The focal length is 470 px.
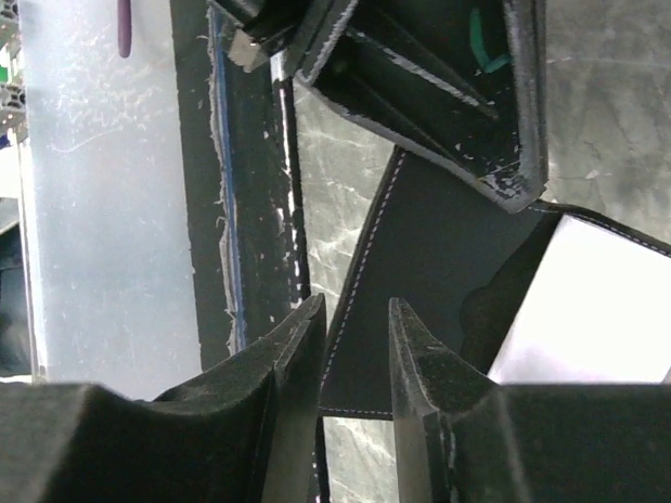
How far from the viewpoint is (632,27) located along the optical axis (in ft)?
0.528

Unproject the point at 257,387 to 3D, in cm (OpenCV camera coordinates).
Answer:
(-1.3, 2.2, 7.9)

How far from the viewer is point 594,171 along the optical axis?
17.2 cm

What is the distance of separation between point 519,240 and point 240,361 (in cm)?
11.2

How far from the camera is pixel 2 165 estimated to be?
88.6cm

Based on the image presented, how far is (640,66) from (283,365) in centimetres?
16.4

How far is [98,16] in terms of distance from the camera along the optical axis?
0.474m

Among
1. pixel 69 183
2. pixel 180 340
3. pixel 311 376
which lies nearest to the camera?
pixel 311 376

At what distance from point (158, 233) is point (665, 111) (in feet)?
1.191

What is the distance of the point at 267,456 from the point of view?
0.240 ft

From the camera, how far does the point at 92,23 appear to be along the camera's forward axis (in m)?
0.483

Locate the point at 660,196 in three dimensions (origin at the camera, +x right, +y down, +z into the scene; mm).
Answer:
(115, -19, 157)

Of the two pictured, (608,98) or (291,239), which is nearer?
(608,98)

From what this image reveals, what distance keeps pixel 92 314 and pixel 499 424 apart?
1.818 feet

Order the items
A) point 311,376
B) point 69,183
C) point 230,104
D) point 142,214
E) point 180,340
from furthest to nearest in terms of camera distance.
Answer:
point 69,183
point 142,214
point 180,340
point 230,104
point 311,376

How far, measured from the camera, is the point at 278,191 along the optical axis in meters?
0.301

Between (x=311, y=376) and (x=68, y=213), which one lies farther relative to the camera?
(x=68, y=213)

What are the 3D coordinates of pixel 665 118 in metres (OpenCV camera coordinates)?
(0.116, -0.047, 0.155)

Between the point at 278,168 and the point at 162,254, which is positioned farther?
the point at 162,254

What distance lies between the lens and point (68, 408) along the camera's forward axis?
1.34 inches

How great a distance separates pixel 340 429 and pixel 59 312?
0.460 metres

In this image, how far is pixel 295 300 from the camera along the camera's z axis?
11.55 inches

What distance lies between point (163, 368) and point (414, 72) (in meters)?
0.359
